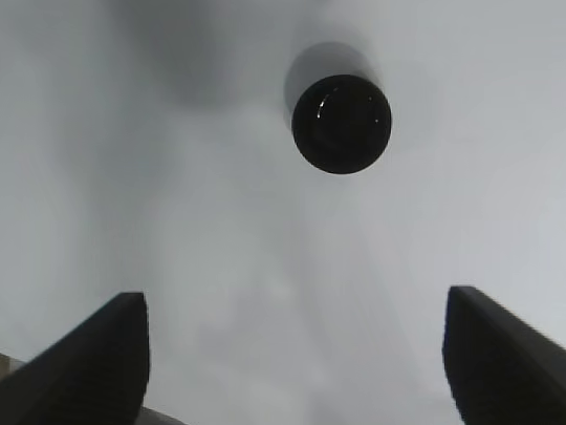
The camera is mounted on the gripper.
Looking through the camera, point column 26, row 387 is about 3.2 in away.
Point column 355, row 193 is at a depth of 12.6 in.
Point column 385, row 296 sits 13.2 in from the camera.
The distance between the lens and point column 55, row 295 is 15.7 in.
From the camera's viewpoint, the farther of point column 362, row 154 and point column 174, row 251 is point column 174, row 251.
The distance of point column 362, row 154 from point column 174, row 251 is about 5.9 in.
Going straight from point column 26, row 387 to point column 355, row 193 covers 10.1 in.
A string stretched from point column 55, row 295 to point column 45, row 21 would measure 7.7 in.
